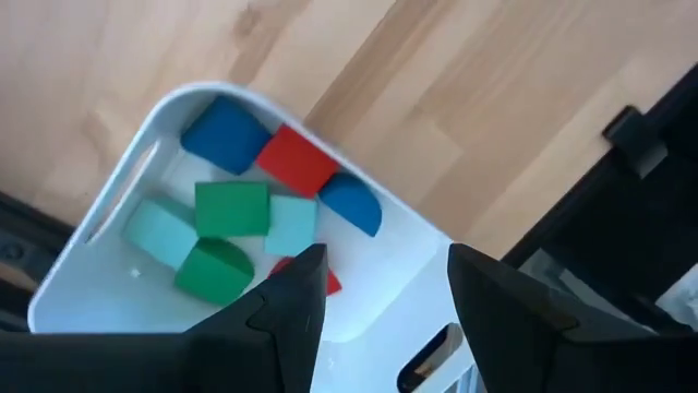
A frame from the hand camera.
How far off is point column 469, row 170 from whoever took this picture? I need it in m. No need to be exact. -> ~0.24m
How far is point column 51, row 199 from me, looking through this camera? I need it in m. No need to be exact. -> ~0.20m
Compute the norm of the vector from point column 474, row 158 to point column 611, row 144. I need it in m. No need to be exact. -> ~0.10m
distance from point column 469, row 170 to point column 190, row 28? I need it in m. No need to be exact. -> ~0.19m
